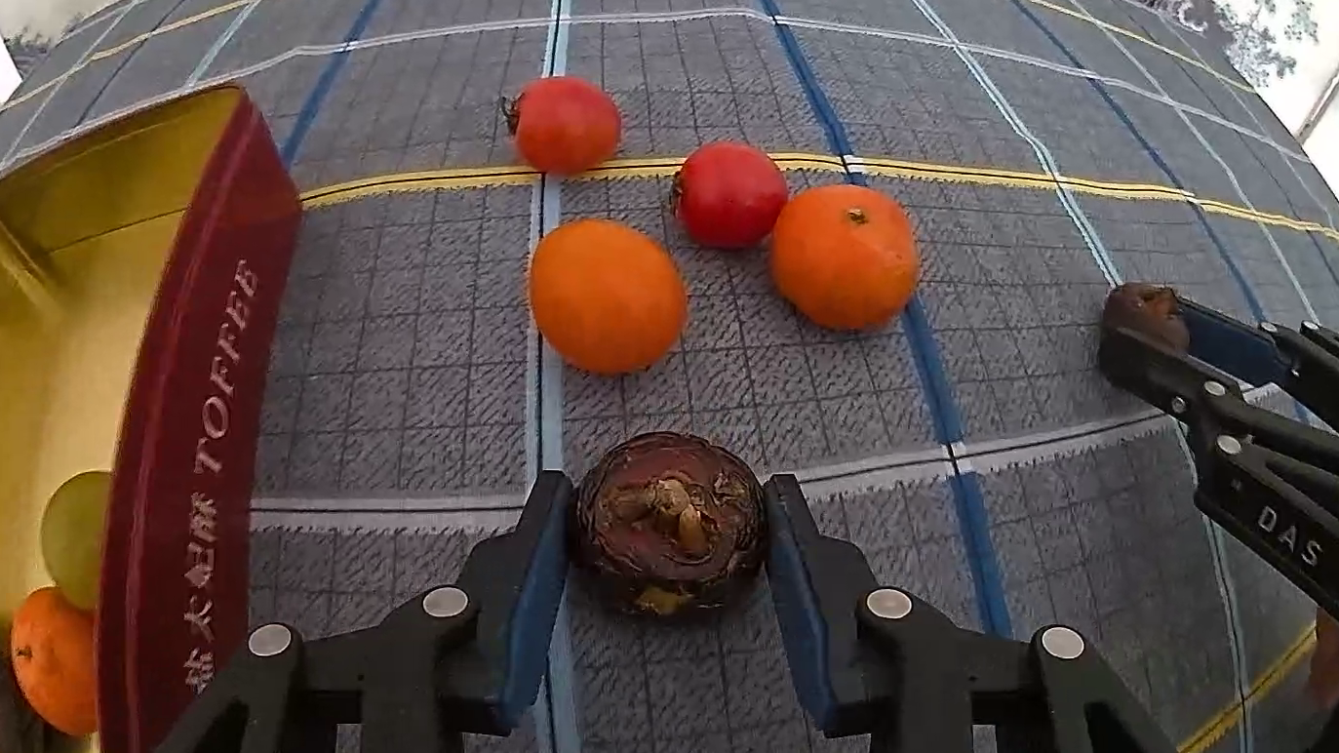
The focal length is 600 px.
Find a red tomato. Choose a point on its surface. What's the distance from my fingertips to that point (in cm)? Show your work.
Where the fingertips would meet: at (661, 488), depth: about 13.1 cm
Red tomato: at (728, 189), depth: about 15.6 cm
Forward = object depth - fingertip depth = 15.6 - 13.1 = 2.5 cm
Right of the fingertips: about 1.8 cm
Down from the fingertips: about -7.3 cm
Total distance = sqrt(forward^2 + right^2 + down^2) = sqrt(2.5^2 + 1.8^2 + (-7.3)^2) = 7.9 cm
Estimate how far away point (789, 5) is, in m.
0.271
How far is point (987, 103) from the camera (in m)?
0.238
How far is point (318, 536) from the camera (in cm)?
12.1
